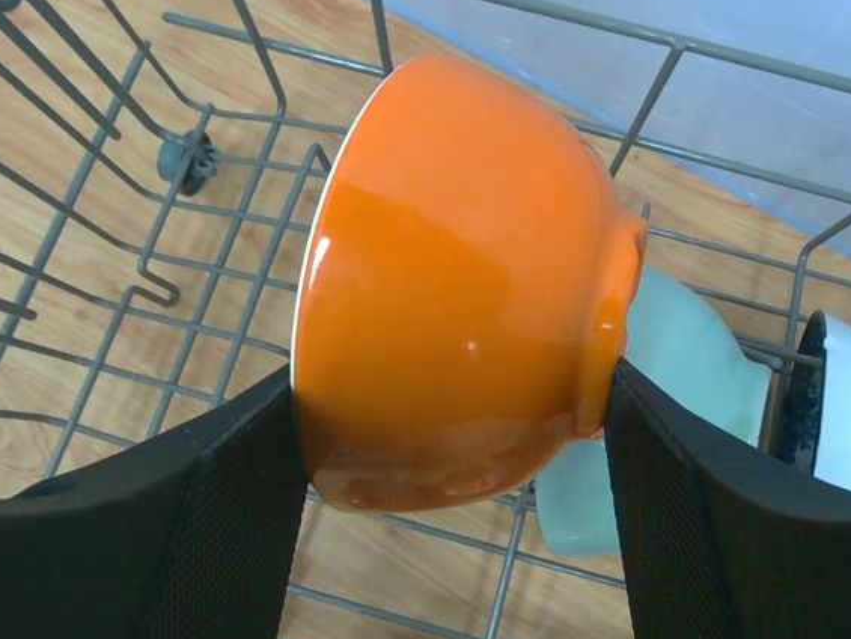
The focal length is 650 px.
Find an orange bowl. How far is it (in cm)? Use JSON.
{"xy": [473, 255], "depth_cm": 11.6}
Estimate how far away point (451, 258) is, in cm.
11.5
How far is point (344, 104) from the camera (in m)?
0.392
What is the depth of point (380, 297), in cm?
11.2
